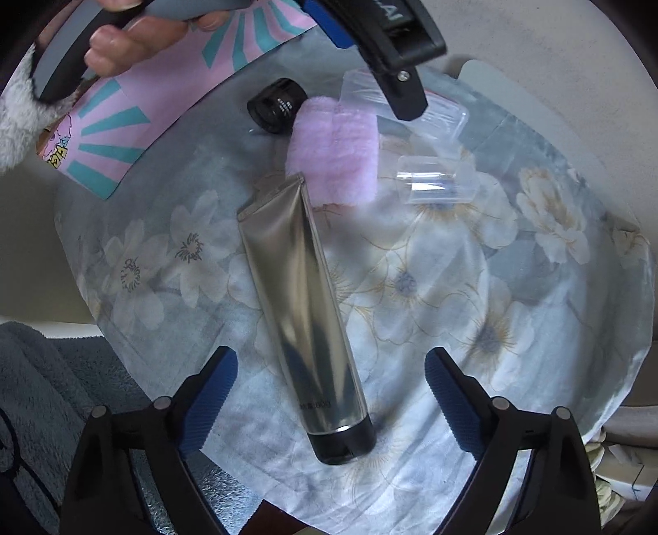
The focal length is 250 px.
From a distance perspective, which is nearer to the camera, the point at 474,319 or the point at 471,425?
the point at 471,425

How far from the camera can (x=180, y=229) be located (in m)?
0.155

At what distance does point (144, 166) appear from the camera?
0.170 m

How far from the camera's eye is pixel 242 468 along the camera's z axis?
0.417 ft

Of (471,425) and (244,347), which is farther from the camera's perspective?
(244,347)

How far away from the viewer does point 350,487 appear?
4.81 inches

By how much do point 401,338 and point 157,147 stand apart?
0.255 meters

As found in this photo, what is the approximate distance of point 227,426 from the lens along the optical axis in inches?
5.25

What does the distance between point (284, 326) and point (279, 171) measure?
0.327ft

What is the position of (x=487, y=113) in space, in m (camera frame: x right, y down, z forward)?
(0.150, -0.153, 0.162)

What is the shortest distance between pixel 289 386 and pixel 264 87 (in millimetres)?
239

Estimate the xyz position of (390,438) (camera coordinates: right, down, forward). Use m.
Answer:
(0.039, 0.097, 0.126)

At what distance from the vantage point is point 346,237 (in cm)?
14.2

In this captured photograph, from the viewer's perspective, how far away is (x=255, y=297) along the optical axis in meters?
0.143

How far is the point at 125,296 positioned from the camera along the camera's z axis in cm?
15.2

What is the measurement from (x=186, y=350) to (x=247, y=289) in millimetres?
62

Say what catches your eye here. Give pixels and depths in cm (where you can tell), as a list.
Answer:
- black cap (343, 443): 11.1 cm
- grey towel (45, 390)
- pink cloth (337, 152): 12.8 cm
- clear plastic cup (435, 185)
